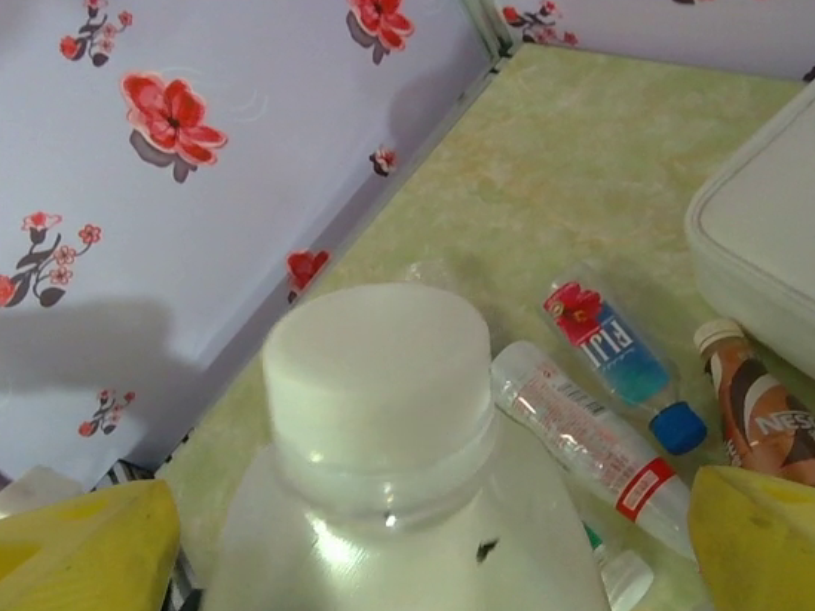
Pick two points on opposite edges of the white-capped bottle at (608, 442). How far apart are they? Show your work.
True size ≈ 5.1 cm
Endpoints: (577, 478), (626, 422)
Size in pixels = √((626 − 577)² + (478 − 422)²) = 74 px
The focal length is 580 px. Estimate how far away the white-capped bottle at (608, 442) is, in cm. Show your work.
Distance from the camera = focal length × true size / size in pixels = 580 × 5.1 / 74 = 40.0 cm
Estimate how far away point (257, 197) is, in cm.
68.2
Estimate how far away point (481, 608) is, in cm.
7.3
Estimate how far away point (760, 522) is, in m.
0.07
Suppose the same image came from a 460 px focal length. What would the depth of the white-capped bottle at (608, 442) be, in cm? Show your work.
Distance from the camera = focal length × true size / size in pixels = 460 × 5.1 / 74 = 31.7 cm
